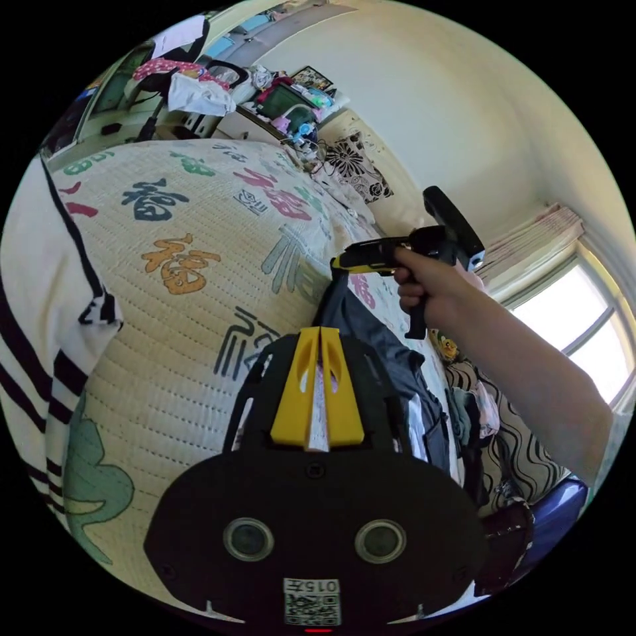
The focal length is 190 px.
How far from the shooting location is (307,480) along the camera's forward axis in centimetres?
4.3

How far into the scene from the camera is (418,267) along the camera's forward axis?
0.18 meters
